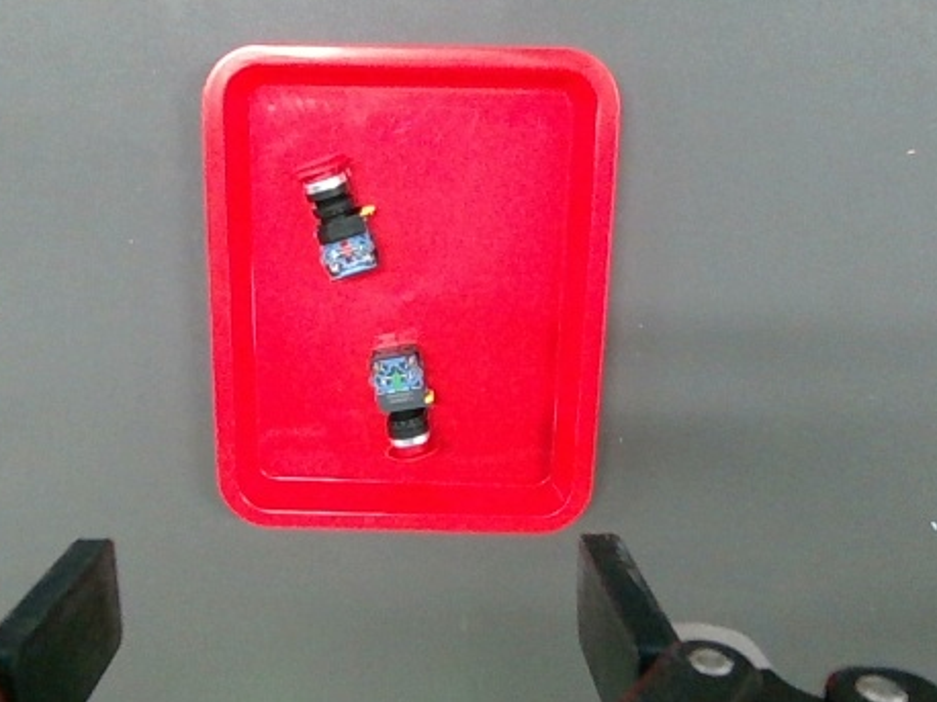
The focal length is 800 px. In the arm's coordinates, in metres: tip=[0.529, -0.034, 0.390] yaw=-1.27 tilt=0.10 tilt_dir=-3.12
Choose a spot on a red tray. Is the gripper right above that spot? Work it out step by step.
Red tray: pixel (479, 148)
Going straight down, the gripper lands at: (402, 271)
Offset right in the picture ≈ 0.054 m
Offset up in the picture ≈ 0.083 m
Picture right, in the arm's axes = (cos(yaw), sin(yaw)) = (cos(-1.27), sin(-1.27)) = (0.296, -0.955)
Picture up, in the arm's axes = (-sin(yaw), cos(yaw)) = (0.955, 0.296)
Move = offset right × picture right + offset up × picture up = 0.054 × (0.296, -0.955) + 0.083 × (0.955, 0.296) = (0.095, -0.027) m
Target = tip + move = (0.529, -0.034) + (0.095, -0.027) = (0.624, -0.061) m
Distance to move = √(0.095² + (-0.027)²) = 0.099 m
Lined up (within 0.02 m)? 0.099 ≥ 0.02, so no
